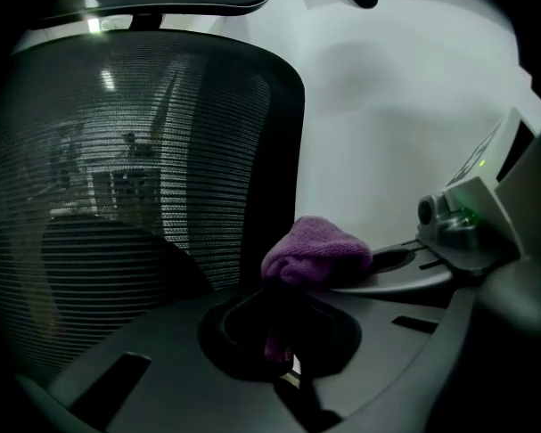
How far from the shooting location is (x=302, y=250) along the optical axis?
0.100m

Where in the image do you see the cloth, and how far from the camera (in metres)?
(316,257), 0.099 metres

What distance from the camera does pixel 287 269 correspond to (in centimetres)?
9.8

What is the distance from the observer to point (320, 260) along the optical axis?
0.098 metres

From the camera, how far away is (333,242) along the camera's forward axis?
0.101 m
